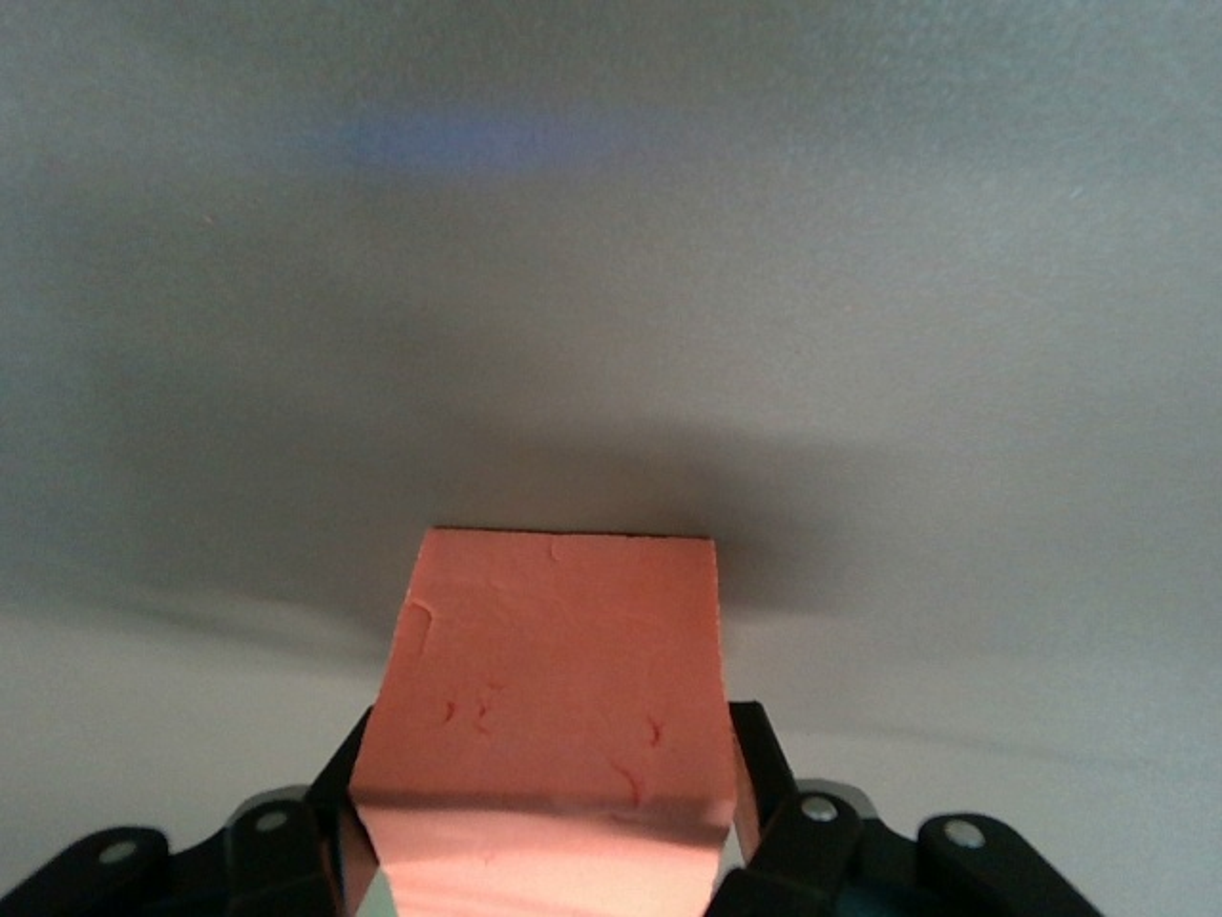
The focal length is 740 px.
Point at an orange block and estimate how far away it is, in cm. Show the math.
Position in the image: (545, 772)
Opposite edges: (369, 723), (728, 723)
Span in the image = 728 - 369 = 359 px
Physical span ≈ 6.1 cm
Depth = focal length * physical span / span in the image = 740 * 6.1 / 359 = 12.6 cm
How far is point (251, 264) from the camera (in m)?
0.126
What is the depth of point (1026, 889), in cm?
9.2
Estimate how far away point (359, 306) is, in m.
0.130
